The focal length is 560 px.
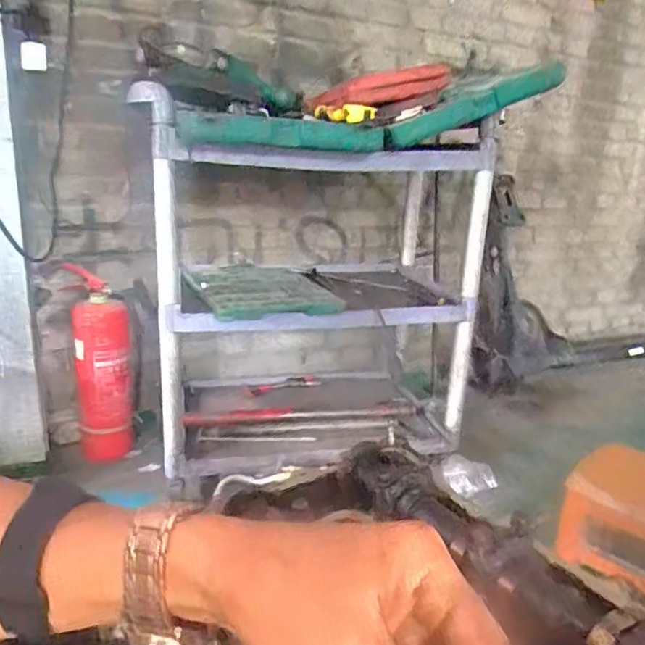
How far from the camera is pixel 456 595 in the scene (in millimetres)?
206

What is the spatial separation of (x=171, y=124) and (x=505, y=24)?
1.362 meters

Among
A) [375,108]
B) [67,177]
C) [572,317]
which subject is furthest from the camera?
[572,317]

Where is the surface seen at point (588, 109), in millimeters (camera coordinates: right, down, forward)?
(929, -745, 1959)

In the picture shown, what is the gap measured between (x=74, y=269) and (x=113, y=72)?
0.469 meters

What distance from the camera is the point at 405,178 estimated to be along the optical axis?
166.9cm

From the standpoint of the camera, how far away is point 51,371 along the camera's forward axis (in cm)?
139.7

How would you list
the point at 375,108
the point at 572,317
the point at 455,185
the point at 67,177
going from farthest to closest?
the point at 572,317
the point at 455,185
the point at 67,177
the point at 375,108

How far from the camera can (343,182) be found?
5.398 ft

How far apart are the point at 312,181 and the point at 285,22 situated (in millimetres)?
413

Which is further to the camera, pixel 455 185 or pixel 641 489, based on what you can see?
pixel 455 185

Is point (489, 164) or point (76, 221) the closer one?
point (489, 164)

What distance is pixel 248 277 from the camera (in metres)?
1.404

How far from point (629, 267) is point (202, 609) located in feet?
7.455

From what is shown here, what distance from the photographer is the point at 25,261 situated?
1.289 meters

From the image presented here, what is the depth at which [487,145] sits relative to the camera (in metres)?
1.194

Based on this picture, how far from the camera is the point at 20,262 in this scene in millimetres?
1286

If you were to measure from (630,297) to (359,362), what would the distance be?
1218 millimetres

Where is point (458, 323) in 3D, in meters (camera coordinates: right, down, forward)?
(0.313, 0.003, 1.292)

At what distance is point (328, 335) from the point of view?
69.73 inches

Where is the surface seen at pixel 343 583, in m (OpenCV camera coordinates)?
(0.008, 0.096, 0.207)

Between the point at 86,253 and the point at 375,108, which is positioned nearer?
the point at 375,108

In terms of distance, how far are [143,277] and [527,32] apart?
4.916ft
